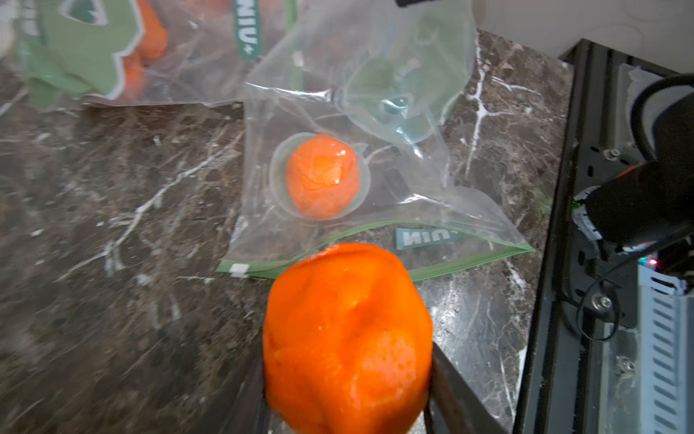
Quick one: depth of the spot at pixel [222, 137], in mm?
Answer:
290 mm
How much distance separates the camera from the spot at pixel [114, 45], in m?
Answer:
0.25 m
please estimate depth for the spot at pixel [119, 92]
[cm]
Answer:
26 cm
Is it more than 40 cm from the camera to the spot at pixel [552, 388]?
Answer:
no
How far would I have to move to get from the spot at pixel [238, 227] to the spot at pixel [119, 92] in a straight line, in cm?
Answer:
18 cm
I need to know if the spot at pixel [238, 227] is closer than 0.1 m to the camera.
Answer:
no
